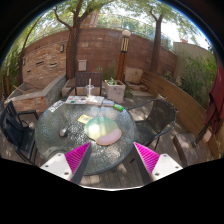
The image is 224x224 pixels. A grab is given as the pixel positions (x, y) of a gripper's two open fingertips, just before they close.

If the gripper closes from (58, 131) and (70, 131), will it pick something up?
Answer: Yes

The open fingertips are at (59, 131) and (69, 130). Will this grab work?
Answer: Yes

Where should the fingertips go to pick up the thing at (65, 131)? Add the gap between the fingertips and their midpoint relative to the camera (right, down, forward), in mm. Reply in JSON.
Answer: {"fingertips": [[58, 131], [69, 133]], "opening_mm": 83, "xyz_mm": [-304, 133, 481]}

